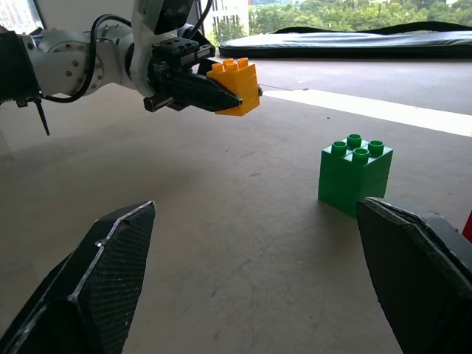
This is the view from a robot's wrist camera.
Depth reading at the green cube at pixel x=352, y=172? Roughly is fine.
About 18cm from the camera.
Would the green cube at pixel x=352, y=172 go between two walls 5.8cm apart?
Yes
